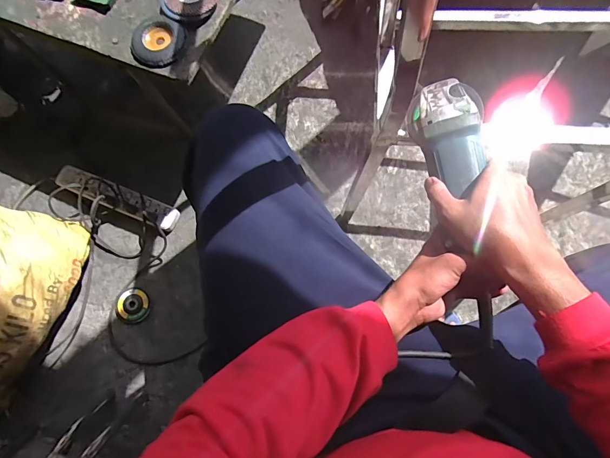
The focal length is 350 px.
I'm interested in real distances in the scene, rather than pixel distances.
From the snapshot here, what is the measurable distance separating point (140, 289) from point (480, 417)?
0.816 m

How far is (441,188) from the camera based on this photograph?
0.376 metres

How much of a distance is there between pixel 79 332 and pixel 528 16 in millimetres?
1128

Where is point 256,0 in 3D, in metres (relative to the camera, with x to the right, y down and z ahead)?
(-0.153, -0.724, 1.118)

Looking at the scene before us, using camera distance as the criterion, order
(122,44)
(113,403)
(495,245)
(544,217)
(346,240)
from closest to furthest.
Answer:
(495,245), (346,240), (122,44), (113,403), (544,217)

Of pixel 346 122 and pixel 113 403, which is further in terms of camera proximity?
pixel 346 122

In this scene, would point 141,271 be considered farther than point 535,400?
Yes

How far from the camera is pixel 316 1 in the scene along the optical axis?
3.606ft

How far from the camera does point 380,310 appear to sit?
13.66 inches

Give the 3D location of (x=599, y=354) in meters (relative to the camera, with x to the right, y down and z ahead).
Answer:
(0.228, 0.097, 0.273)

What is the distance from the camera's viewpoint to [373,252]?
922 mm

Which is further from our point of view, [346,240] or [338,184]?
[338,184]

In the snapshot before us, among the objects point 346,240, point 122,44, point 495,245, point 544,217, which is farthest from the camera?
point 544,217

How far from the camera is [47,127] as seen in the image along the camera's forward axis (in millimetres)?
1032

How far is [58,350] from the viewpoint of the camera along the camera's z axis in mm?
864

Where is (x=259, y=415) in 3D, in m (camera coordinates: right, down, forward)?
(-0.034, 0.140, 0.265)

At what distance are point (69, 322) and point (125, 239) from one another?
24.2 centimetres

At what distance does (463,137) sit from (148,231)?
0.800m

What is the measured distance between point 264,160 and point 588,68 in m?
1.105

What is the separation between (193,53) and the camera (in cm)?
60.6

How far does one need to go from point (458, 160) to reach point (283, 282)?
22.9 cm

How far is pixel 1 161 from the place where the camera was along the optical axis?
100.2 centimetres

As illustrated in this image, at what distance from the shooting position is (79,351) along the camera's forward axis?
870mm
